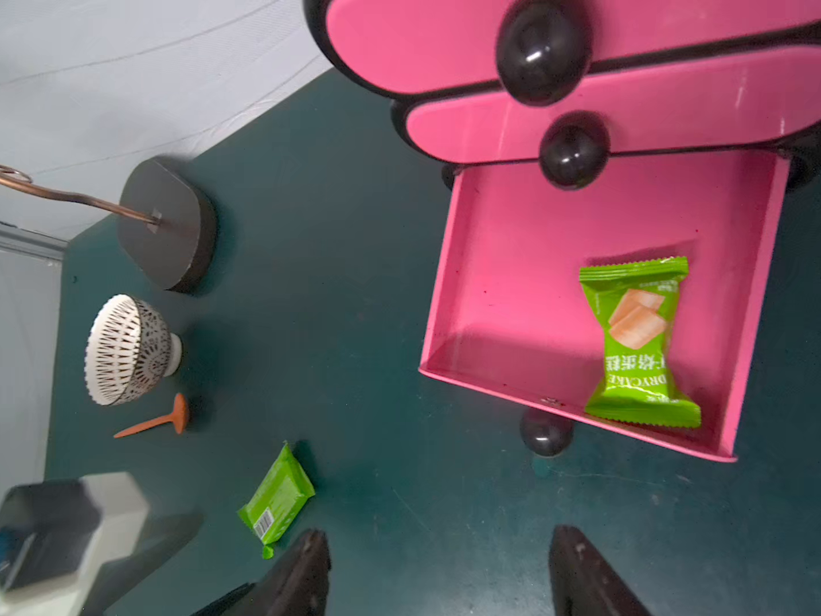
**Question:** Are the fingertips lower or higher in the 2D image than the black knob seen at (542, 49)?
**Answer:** Lower

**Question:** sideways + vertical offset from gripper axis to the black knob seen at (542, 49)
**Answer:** Right by 35 mm and up by 109 mm

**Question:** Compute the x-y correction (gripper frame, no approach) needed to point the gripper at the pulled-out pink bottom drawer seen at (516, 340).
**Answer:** Right by 59 mm and down by 34 mm

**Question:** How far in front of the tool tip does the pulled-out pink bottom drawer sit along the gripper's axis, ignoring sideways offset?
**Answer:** 176 mm

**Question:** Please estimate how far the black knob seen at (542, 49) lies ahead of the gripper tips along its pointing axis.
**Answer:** 85 mm

